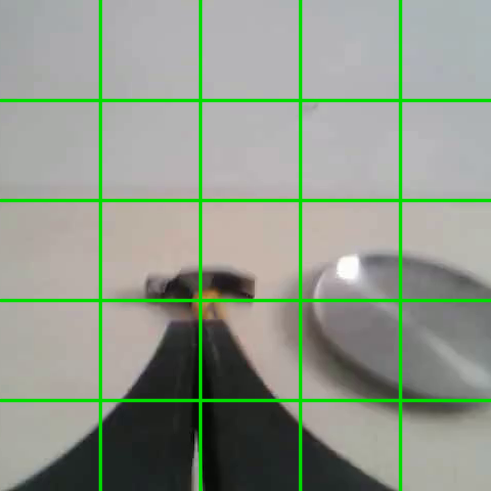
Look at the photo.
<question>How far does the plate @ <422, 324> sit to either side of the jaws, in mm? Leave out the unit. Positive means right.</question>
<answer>214</answer>
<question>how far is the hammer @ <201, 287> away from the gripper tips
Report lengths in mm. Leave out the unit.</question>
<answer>374</answer>
